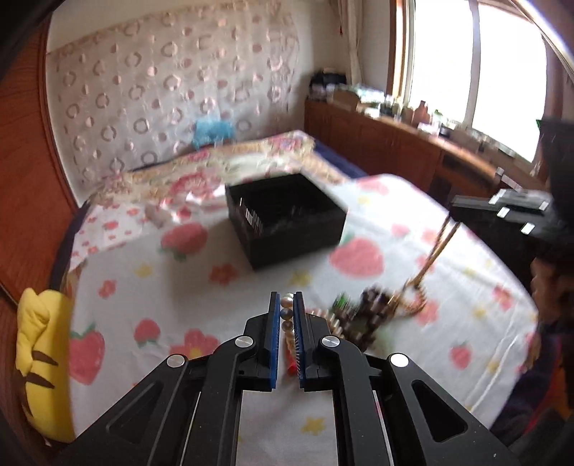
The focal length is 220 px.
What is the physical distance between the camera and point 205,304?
228 mm

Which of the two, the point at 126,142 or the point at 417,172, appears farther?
the point at 126,142

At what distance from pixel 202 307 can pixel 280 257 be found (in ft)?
0.35

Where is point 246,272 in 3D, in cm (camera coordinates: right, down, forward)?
(-4.9, 3.5, 26.4)

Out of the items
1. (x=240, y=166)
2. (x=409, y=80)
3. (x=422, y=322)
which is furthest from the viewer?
(x=409, y=80)

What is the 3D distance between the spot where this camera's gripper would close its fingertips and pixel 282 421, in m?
0.12

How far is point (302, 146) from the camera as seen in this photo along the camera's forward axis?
129.7 centimetres

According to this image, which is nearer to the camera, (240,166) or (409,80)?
(240,166)

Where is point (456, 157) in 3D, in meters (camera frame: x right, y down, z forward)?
(0.979, -0.498, 0.915)

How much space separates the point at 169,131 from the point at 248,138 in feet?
2.51

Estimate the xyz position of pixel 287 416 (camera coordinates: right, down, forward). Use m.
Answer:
(0.000, 0.147, 0.145)

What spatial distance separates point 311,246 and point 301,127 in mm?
2253

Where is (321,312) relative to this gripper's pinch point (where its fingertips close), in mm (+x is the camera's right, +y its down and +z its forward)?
(37, 38, 93)

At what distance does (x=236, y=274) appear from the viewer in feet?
0.85

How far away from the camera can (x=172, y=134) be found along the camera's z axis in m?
1.60

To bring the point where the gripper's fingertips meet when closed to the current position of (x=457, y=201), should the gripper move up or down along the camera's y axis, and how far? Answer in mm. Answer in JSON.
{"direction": "up", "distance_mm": 68}

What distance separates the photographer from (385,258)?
284 millimetres

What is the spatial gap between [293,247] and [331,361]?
0.639ft

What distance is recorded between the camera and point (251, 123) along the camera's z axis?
1.87 m

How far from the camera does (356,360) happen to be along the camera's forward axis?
0.220 feet

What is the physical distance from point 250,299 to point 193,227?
163mm

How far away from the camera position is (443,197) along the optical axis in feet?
3.67

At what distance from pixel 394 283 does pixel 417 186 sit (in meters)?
1.32

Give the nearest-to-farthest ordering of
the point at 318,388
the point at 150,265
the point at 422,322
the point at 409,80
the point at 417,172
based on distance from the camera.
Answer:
the point at 318,388
the point at 422,322
the point at 150,265
the point at 417,172
the point at 409,80

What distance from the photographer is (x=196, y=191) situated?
929mm

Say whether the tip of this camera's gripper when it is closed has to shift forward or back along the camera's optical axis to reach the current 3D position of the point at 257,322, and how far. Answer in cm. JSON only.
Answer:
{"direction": "back", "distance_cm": 3.3}

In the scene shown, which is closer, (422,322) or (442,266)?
(422,322)
